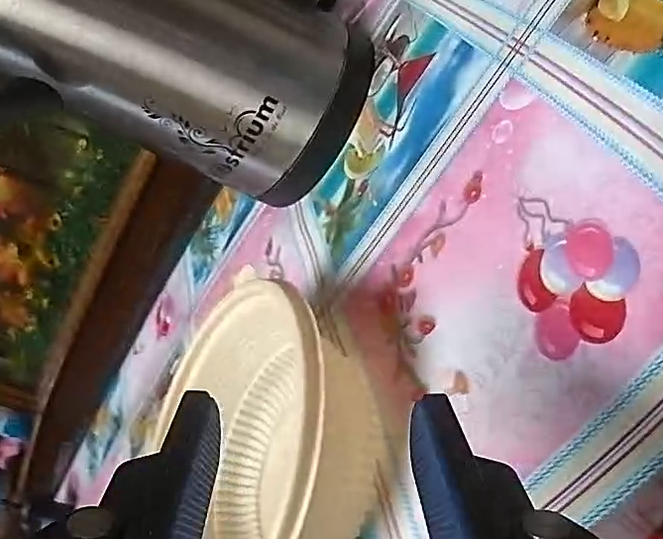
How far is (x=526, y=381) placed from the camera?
6.46 inches

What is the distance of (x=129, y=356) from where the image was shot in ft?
1.841

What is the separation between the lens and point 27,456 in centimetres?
140.7

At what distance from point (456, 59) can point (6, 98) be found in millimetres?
208

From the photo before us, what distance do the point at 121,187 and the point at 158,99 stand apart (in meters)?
0.972

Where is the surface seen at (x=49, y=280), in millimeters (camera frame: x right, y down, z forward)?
(-639, 27, 1280)

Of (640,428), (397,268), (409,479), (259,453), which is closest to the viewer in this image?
(640,428)

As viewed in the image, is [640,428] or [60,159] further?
[60,159]

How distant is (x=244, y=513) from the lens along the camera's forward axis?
25.9 centimetres

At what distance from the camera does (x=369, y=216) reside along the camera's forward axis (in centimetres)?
27.3

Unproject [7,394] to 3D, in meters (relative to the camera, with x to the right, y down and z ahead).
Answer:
(-0.829, 0.324, 1.387)

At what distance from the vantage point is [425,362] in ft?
0.674

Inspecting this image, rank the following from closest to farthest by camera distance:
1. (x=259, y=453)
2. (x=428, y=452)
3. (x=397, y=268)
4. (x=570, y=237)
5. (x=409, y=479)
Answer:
(x=428, y=452) → (x=570, y=237) → (x=409, y=479) → (x=397, y=268) → (x=259, y=453)

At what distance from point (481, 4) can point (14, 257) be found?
48.63 inches

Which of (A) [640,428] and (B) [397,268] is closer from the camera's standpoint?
(A) [640,428]

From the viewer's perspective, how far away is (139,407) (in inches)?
19.17

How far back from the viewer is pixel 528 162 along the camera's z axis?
194mm

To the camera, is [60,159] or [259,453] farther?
[60,159]

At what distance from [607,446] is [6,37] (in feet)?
0.985

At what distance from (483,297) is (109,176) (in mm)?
1139

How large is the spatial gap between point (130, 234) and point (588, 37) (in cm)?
113.3

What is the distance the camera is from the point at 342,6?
0.402 metres

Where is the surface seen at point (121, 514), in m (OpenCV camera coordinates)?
(-0.032, 0.038, 0.084)
